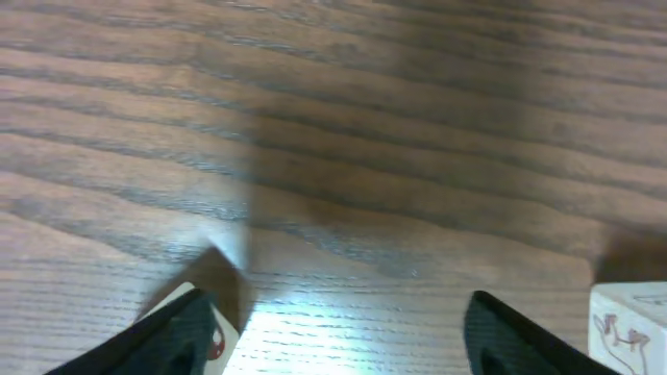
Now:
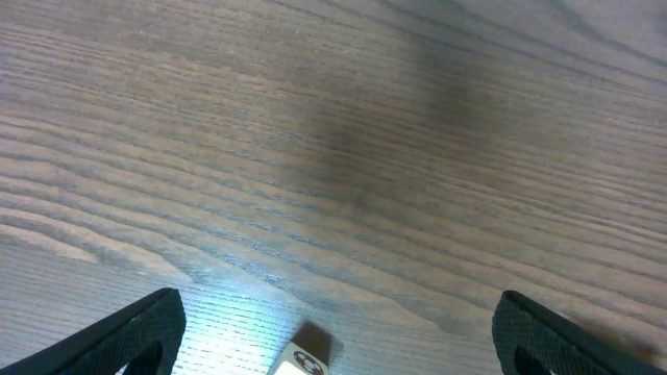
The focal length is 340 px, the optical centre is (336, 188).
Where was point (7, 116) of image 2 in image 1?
out of view
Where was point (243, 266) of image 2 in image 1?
[13, 208]
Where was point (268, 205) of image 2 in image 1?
[32, 92]
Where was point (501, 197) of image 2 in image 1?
[479, 17]
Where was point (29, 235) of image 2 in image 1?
out of view
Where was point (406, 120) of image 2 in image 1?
out of view
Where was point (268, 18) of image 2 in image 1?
out of view
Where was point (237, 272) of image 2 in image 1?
[4, 220]
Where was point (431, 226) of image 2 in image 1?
[346, 91]
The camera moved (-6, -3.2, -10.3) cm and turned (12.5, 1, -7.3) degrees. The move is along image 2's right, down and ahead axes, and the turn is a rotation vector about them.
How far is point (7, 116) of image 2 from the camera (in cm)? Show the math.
Match in image 1: out of view, so can't triangulate
Depth ≈ 22.5 cm
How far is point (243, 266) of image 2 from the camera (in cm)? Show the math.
Match in image 1: (13, 208)
Lens distortion: small
Corrected for the turn = (13, 208) rotated by (-12.5, -1, 7.3) degrees = (-11, 241)
Shift in x = -11 − 243 = -254 px
Pixels from centre = -11 − 336 = -347 px
Depth = (focal length × move right − pixels from centre × move ahead) ÷ shift = (340 × (-6) − (-347) × (-10.3)) ÷ (-254) = (-2040 − 3574.1) ÷ (-254) = -5614.1 ÷ (-254) = 22.1 cm
